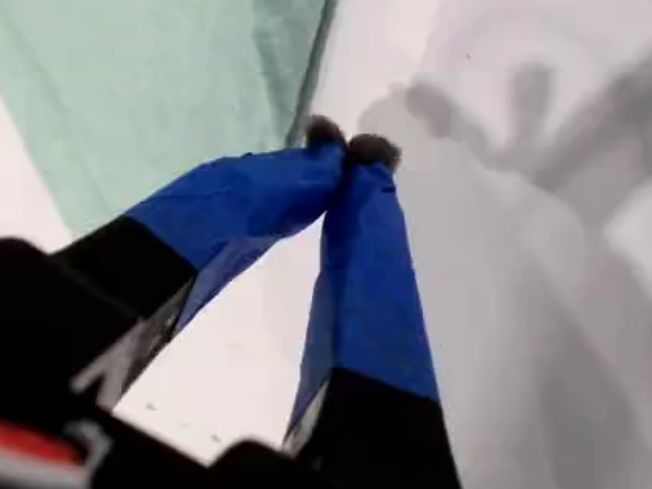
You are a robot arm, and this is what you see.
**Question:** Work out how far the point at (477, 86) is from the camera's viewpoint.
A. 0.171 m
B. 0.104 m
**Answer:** A. 0.171 m

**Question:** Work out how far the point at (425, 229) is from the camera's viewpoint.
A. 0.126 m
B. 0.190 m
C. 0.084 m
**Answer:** B. 0.190 m

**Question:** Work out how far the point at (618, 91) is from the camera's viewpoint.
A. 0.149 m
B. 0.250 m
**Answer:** A. 0.149 m

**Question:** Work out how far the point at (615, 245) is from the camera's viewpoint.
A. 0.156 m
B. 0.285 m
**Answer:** A. 0.156 m

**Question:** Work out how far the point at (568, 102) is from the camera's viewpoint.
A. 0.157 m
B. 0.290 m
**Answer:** A. 0.157 m

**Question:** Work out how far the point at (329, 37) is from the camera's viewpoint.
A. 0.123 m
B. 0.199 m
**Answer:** B. 0.199 m

